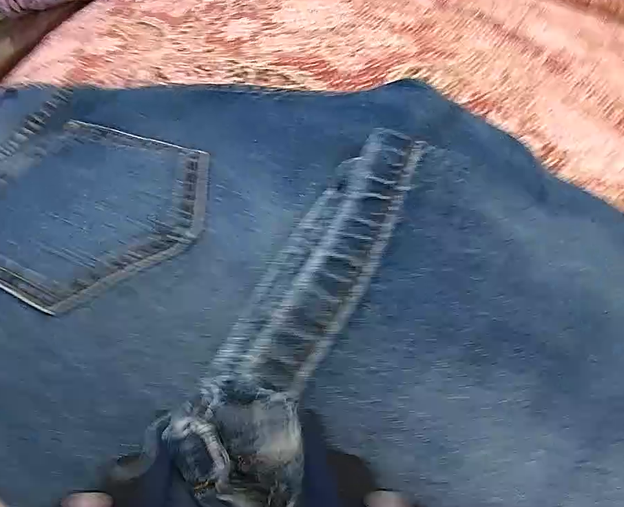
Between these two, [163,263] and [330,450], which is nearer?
[330,450]

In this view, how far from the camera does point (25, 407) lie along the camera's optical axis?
111mm

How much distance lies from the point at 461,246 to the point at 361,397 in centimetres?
7.1

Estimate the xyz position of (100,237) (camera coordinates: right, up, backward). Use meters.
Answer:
(-0.088, 0.009, -0.164)

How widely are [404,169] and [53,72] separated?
35.2cm

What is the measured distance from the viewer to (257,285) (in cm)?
15.0

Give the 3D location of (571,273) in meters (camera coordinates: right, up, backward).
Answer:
(0.108, -0.003, -0.153)

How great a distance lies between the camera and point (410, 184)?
16.6cm

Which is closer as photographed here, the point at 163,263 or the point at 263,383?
the point at 263,383

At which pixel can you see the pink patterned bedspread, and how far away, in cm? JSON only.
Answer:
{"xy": [375, 18], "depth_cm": 37.8}

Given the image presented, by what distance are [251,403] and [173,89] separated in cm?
21.4

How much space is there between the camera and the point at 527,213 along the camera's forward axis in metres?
0.165

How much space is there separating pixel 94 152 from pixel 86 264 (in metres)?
0.085

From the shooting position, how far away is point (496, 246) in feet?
0.520

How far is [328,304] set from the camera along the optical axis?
14.2 centimetres

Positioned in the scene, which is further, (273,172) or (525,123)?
(525,123)

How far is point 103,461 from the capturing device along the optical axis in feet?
0.337

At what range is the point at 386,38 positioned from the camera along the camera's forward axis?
335mm
